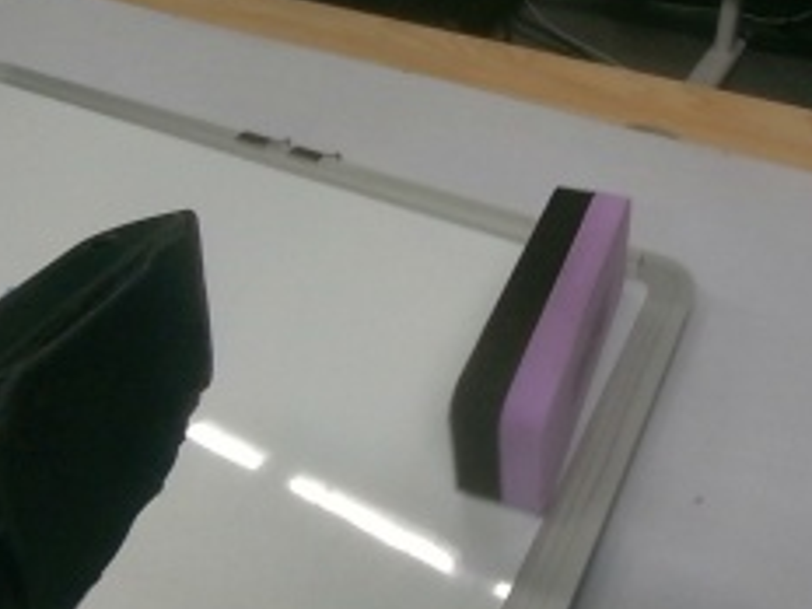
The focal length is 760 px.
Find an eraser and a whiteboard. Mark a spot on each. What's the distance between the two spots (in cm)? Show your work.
Eraser: at (530, 369), depth ~ 21.9 cm
Whiteboard: at (313, 523), depth ~ 23.3 cm
Offset in the image plane ~ 8.3 cm
Depth offset = 23.3 - 21.9 = 1.4 cm
Straight-line distance = sqrt(offset in the image plane**2 + depth offset**2) = sqrt(8.3**2 + 1.4**2) = 8.4 cm
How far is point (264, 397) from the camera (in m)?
0.270
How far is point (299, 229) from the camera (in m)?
0.341
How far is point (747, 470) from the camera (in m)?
0.255
